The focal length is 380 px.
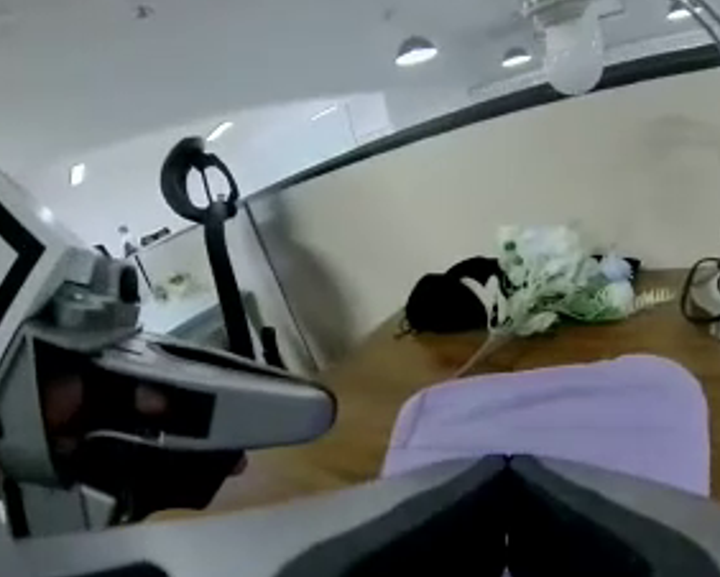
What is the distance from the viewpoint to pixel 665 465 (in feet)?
0.501

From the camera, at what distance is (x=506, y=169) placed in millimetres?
522

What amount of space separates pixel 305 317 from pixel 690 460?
1.085 meters

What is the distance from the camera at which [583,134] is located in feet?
1.362

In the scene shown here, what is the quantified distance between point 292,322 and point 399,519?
1.200m

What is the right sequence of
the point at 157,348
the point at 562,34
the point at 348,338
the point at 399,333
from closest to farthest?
1. the point at 157,348
2. the point at 562,34
3. the point at 399,333
4. the point at 348,338

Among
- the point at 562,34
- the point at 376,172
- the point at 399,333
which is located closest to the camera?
the point at 562,34

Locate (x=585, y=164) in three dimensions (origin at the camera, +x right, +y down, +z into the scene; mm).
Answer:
(287, -168, 429)

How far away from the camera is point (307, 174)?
90.0 centimetres

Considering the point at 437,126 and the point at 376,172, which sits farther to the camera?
the point at 376,172

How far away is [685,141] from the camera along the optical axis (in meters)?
0.321

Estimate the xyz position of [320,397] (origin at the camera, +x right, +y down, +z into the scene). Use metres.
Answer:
(-0.020, 0.051, 0.187)

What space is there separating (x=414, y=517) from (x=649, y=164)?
0.489 meters

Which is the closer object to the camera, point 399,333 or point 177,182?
point 399,333

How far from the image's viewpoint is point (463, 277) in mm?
462

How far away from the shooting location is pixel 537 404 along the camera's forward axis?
0.234 m

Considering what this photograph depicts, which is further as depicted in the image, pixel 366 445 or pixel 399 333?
pixel 399 333

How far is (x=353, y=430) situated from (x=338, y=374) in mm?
142

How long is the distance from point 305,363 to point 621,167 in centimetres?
114.1

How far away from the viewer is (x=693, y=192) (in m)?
0.336

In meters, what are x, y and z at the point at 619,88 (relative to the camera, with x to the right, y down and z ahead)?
(0.297, -0.252, 0.358)

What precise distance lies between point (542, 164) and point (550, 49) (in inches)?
9.90

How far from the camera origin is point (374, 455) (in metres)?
0.357
